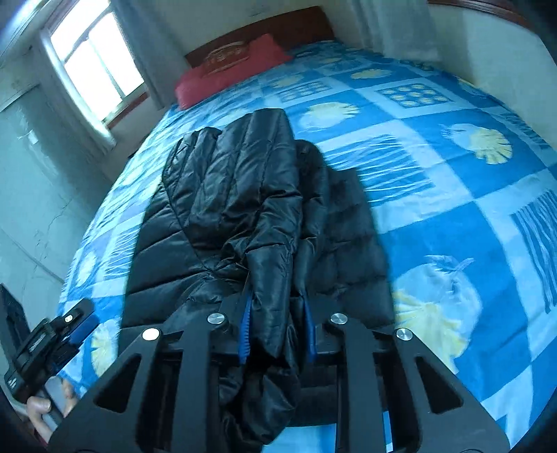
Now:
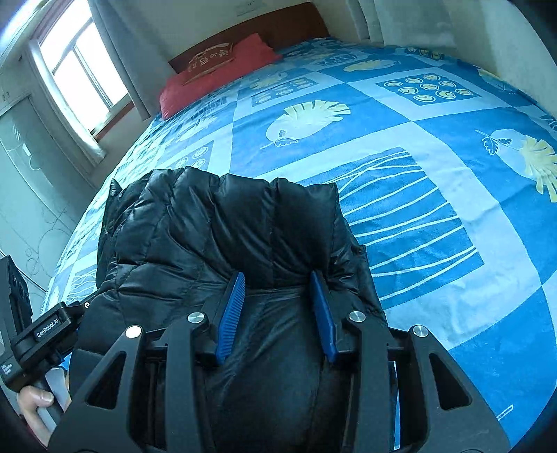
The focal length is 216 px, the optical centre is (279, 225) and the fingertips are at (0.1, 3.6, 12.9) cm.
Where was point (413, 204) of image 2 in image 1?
[395, 161]
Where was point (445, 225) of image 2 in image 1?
[412, 169]
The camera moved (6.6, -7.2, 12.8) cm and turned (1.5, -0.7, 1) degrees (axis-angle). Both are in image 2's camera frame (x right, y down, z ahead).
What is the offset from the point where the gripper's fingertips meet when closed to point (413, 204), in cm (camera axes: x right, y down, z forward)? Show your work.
Match in image 1: (395, 161)
Lens distortion: too large to triangulate
Depth by eye ≈ 14.1 cm
Right of the camera ≈ 10.3 cm
Down from the camera ≈ -1.6 cm
Offset = (right, down, depth) - fingertips = (10.3, -1.6, 14.1) - (0.1, 3.6, 12.9) = (10.2, -5.2, 1.2) cm
Between the fingers? no
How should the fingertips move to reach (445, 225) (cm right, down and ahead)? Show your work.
Match in image 1: (412, 169)
Lens distortion: too large to triangulate
Depth by eye ≈ 11.9 cm
Right of the camera ≈ 11.8 cm
Down from the camera ≈ 0.0 cm
Offset = (right, down, depth) - fingertips = (11.8, 0.0, 11.9) - (0.1, 3.6, 12.9) = (11.7, -3.6, -1.0) cm
Between the fingers? no
